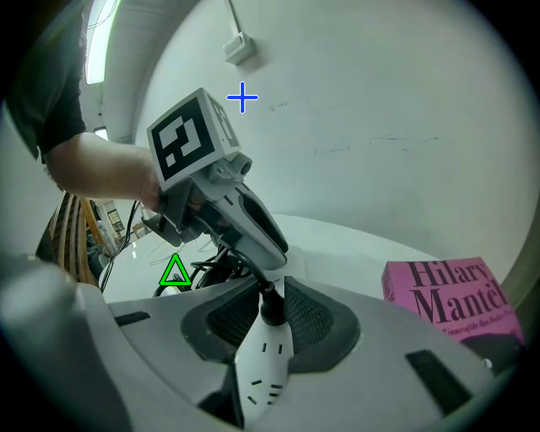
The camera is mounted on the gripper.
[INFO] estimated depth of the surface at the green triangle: 248 millimeters
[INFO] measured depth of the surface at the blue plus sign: 318 millimeters
